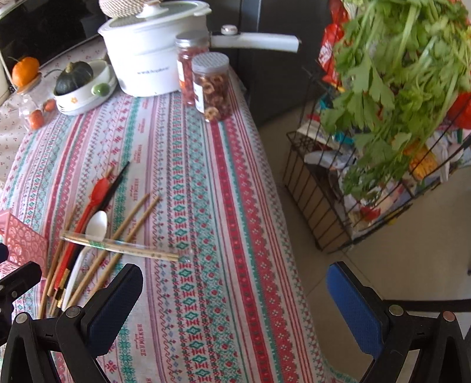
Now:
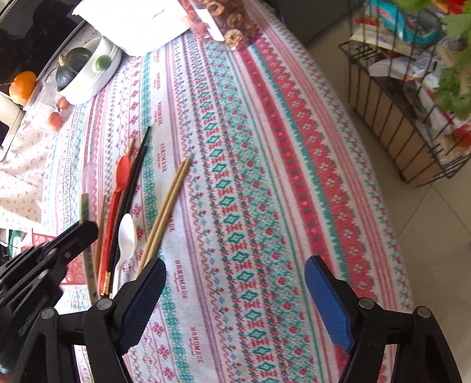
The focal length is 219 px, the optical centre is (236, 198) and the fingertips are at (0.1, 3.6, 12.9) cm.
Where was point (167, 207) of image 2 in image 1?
[133, 228]
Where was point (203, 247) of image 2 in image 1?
[157, 262]
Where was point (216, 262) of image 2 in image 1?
[166, 275]
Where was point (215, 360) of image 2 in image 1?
[156, 353]
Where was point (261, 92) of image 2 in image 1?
[220, 162]
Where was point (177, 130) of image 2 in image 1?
[150, 172]
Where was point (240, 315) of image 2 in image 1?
[181, 315]
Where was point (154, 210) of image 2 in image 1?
[121, 228]
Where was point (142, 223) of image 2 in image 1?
[108, 236]
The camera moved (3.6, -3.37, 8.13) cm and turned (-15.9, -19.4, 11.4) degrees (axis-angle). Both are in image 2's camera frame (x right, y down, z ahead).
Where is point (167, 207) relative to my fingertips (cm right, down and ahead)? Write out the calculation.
Match in image 1: (133, 228)
Lens distortion: too large to triangulate
Depth ≈ 23.0 cm
Right of the camera ≈ -7.6 cm
Down from the camera ≈ 1.0 cm
Offset = (right, down, depth) − fingertips = (-7.6, 1.0, 23.0) − (0.1, 3.6, 12.9) = (-7.7, -2.6, 10.1) cm
Between the fingers? no
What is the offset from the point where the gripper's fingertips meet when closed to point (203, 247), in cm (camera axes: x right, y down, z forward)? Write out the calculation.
Match in image 1: (157, 262)
Lens distortion: too large to triangulate
Depth ≈ 21.0 cm
Right of the camera ≈ -3.3 cm
Down from the camera ≈ 4.9 cm
Offset = (right, down, depth) − fingertips = (-3.3, 4.9, 21.0) − (0.1, 3.6, 12.9) = (-3.4, 1.3, 8.1) cm
Between the fingers? no
